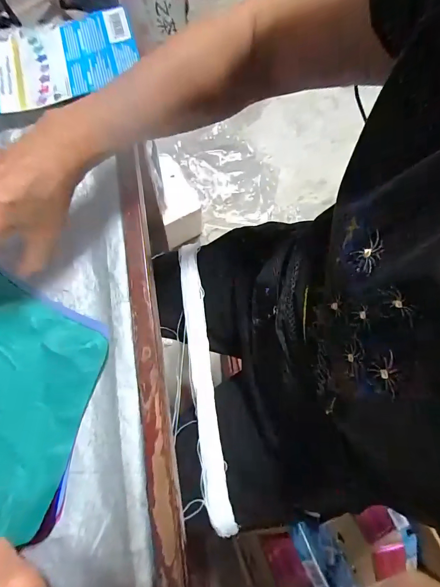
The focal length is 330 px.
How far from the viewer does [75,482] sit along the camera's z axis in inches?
10.43

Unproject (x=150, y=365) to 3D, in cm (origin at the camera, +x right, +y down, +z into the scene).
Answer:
(-6.1, 6.2, 28.3)

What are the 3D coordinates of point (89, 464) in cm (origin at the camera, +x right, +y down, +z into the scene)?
(-10.9, 14.3, 26.9)

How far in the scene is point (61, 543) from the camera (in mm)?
250

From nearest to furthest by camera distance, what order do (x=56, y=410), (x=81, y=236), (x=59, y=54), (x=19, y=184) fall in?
(x=19, y=184), (x=56, y=410), (x=81, y=236), (x=59, y=54)

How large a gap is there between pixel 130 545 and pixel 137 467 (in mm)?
53

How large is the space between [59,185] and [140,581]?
0.304 m

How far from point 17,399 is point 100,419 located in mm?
81

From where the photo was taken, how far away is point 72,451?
0.272m

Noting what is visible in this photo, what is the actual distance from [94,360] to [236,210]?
915 millimetres

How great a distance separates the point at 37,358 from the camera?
0.297 m

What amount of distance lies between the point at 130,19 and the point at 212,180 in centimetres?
58.3

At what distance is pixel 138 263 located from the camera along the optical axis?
31.7cm

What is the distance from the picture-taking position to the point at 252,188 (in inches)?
44.64

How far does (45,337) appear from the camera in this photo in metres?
0.301

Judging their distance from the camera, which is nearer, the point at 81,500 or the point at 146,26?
the point at 81,500

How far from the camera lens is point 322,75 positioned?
0.300 m

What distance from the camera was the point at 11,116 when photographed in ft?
1.145

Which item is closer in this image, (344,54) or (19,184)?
(19,184)

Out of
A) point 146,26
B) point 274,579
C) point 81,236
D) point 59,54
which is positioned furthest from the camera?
point 146,26

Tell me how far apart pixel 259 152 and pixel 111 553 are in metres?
1.168

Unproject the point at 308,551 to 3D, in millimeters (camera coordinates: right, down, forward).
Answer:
(158, 464, 591)
